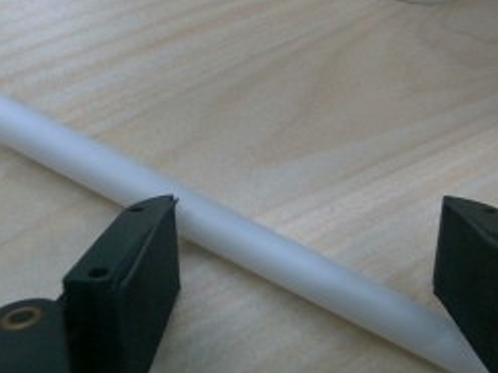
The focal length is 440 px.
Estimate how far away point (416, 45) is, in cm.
15.0
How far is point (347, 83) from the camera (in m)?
0.139
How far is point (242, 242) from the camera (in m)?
0.104
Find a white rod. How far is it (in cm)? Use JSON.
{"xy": [251, 244], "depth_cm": 10.4}
